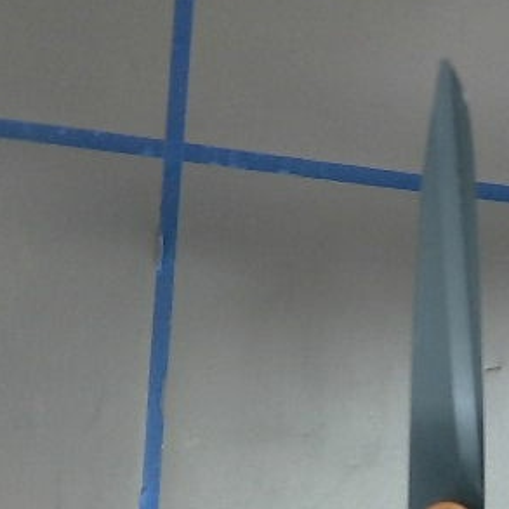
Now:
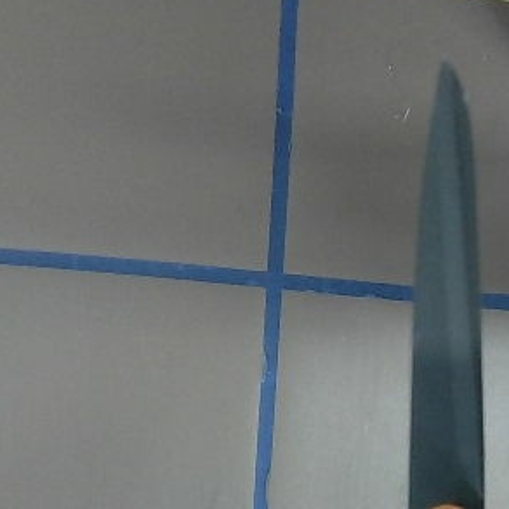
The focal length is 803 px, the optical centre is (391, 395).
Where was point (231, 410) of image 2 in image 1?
[121, 302]
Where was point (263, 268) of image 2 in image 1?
[160, 136]
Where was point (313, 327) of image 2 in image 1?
[218, 207]
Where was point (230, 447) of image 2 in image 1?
[119, 346]
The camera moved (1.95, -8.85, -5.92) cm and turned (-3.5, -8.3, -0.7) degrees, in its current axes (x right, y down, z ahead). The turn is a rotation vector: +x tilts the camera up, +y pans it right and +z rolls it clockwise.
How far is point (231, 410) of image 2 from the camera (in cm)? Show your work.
In image 1: (121, 302)
Lens distortion: small
Without the rotation = (121, 302) rotated by (3.5, 8.3, 0.7) degrees = (245, 254)
Shift in y = 254 - 410 = -156 px
Pixels from centre = 254 - 395 = -141 px
Depth = (focal length * move down - pixels from centre * move ahead) / shift = (803 * (-8.85) - (-141) * (-5.92)) / (-156) = (-7106.55 - 834.72) / (-156) = -7941.27 / (-156) = 50.9 cm
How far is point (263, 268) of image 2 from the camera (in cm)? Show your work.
In image 1: (160, 136)
Lens distortion: small
Without the rotation = (160, 136) rotated by (3.5, 8.3, 0.7) degrees = (282, 87)
Shift in y = 87 - 268 = -181 px
Pixels from centre = 87 - 395 = -308 px
Depth = (focal length * move down - pixels from centre * move ahead) / shift = (803 * (-8.85) - (-308) * (-5.92)) / (-181) = (-7106.55 - 1823.36) / (-181) = -8929.91 / (-181) = 49.3 cm
